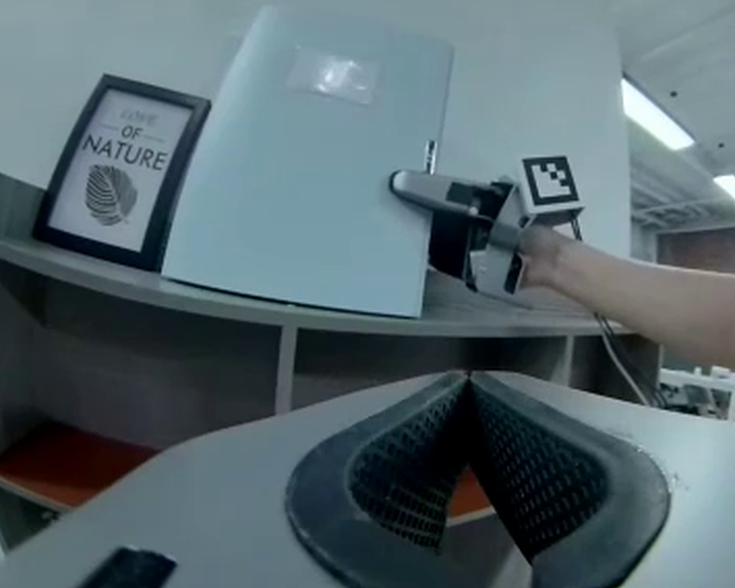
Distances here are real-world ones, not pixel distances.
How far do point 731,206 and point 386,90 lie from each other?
529.9 cm

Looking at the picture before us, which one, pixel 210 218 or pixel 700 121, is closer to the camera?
pixel 210 218

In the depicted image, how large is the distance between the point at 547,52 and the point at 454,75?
0.269m

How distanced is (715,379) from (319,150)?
274.6 centimetres

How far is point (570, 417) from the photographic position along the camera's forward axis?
7.5 cm

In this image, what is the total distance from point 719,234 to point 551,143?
5.198 metres

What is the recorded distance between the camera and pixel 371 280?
0.965ft

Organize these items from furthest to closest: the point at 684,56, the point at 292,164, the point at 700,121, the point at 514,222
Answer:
the point at 700,121 > the point at 684,56 > the point at 292,164 > the point at 514,222

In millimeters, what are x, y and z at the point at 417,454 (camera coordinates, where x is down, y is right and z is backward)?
(47, 13, -90)

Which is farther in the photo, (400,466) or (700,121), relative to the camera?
(700,121)

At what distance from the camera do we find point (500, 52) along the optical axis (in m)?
0.418

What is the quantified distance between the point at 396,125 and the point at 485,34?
366 mm

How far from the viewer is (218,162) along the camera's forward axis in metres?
0.274

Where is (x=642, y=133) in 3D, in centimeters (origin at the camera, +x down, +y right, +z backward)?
(-135.5, 240.6, -181.8)

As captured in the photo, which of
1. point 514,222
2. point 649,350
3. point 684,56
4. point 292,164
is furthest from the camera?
point 684,56

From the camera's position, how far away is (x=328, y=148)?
278 millimetres

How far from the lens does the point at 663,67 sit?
107.2 cm

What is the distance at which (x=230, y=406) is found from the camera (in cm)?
38.6

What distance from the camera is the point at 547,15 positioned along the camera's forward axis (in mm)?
433

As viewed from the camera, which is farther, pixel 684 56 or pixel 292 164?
pixel 684 56

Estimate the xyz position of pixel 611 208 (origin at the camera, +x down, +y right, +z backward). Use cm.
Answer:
(-16.5, 51.1, -51.1)

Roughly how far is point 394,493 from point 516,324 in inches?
11.41

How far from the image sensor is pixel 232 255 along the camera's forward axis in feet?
0.930
